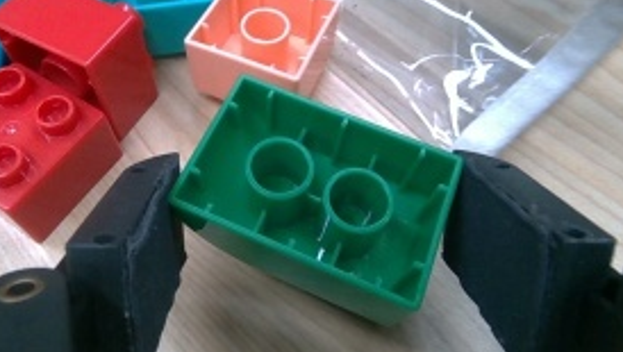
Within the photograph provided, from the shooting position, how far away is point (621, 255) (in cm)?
13.1

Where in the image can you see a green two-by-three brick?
(321,210)

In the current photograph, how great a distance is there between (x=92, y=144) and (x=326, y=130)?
61mm

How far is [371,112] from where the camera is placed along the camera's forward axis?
14.6cm

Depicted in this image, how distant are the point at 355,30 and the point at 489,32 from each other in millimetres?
44

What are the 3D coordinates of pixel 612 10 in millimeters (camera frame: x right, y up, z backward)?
(71, 39, -120)

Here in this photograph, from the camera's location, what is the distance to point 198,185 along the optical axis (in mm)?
87

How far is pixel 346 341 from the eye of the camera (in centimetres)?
11.5

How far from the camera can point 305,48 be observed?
5.42 inches

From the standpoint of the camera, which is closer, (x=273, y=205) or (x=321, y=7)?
(x=273, y=205)

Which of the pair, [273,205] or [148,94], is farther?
[148,94]

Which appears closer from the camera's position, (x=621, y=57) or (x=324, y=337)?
(x=324, y=337)

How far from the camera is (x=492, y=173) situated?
0.087 metres

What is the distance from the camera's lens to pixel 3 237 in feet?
0.386

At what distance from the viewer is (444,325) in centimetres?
11.9

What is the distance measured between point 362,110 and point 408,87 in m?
0.017

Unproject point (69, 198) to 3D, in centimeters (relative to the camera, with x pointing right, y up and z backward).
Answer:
(-6.0, -0.6, -11.8)

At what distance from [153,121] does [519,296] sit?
0.338 ft
